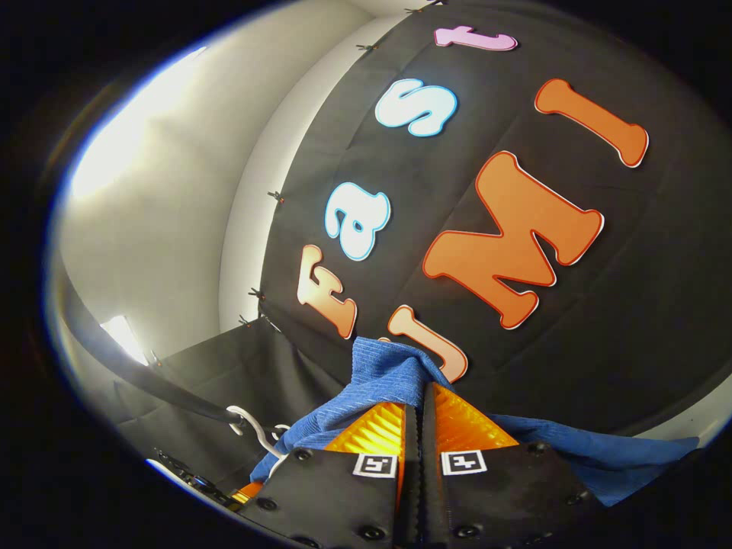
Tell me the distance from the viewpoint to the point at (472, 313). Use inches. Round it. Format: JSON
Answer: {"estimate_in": 23}
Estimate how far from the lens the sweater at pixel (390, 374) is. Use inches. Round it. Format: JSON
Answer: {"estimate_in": 5}
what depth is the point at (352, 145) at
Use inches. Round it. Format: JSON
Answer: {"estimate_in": 27}
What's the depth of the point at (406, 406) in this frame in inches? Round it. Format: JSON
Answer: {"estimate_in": 4}
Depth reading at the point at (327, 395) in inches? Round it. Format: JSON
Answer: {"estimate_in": 38}
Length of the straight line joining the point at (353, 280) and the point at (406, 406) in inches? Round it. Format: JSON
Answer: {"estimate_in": 28}
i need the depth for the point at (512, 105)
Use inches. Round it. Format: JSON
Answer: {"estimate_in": 15}
